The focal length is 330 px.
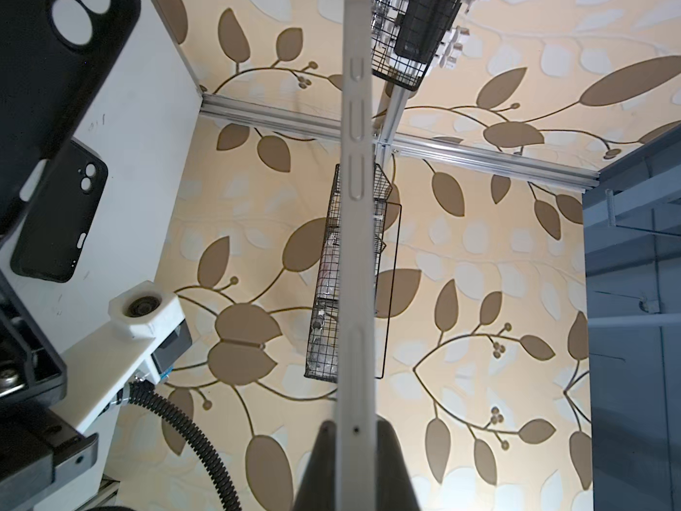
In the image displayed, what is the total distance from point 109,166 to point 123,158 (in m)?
0.031

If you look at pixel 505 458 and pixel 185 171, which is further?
pixel 185 171

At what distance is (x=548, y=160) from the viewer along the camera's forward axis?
0.756 m

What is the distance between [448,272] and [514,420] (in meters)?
0.319

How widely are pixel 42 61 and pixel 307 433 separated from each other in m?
0.649

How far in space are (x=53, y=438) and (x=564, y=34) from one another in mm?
677

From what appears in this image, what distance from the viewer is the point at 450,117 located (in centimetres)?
68.2

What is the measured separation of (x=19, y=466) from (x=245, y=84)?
0.702 meters

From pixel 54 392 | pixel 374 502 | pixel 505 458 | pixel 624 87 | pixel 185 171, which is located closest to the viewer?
pixel 374 502

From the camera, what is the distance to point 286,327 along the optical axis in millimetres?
691

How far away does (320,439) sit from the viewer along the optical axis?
8.3 cm

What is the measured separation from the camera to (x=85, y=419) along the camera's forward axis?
0.168 meters

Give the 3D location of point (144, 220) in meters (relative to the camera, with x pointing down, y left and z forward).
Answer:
(-0.055, 0.329, 0.568)

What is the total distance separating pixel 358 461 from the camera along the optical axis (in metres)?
0.062

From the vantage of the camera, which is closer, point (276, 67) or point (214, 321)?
point (276, 67)

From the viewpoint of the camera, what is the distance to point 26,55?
142 millimetres

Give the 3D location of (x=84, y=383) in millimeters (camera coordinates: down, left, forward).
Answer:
(64, 136, 181)

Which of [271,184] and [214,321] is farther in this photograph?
[271,184]

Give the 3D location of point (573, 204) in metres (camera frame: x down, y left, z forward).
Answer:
(-0.119, -0.590, 0.791)

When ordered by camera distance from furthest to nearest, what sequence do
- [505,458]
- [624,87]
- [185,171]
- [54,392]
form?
1. [185,171]
2. [505,458]
3. [624,87]
4. [54,392]

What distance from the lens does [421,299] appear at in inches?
27.93

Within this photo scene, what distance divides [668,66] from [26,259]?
898 mm

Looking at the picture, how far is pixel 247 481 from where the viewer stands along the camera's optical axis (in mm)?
627
